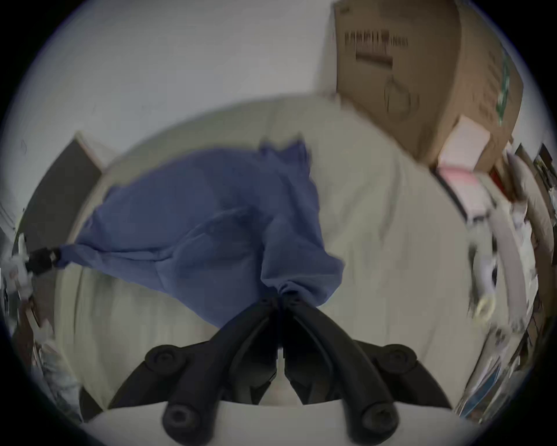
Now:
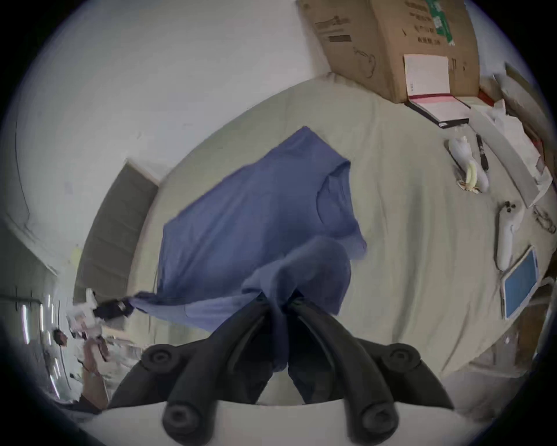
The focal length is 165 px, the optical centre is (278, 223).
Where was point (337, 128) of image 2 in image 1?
[343, 181]
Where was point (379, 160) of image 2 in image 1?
[405, 276]
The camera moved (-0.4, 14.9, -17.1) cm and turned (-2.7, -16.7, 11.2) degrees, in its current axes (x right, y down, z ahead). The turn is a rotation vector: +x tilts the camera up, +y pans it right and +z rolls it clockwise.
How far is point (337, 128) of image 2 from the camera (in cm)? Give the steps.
Match in image 1: (343, 181)
Lens distortion: too large to triangulate
Depth by eye ≈ 37.5 cm
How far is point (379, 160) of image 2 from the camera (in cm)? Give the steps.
Match in image 1: (405, 276)
Lens distortion: too large to triangulate
Depth by eye ≈ 27.5 cm
